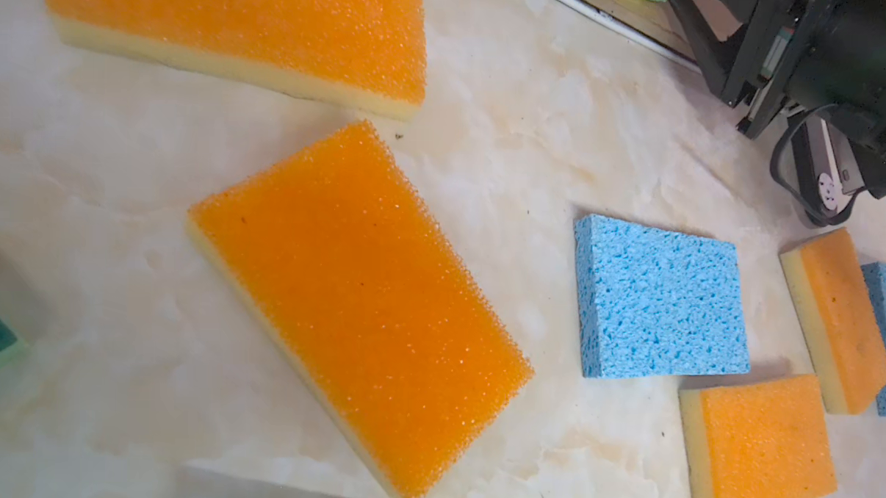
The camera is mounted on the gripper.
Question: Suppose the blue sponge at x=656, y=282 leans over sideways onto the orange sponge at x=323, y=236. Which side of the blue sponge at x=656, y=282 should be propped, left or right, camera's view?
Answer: left

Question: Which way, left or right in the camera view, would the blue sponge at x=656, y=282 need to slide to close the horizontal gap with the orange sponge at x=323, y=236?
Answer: left

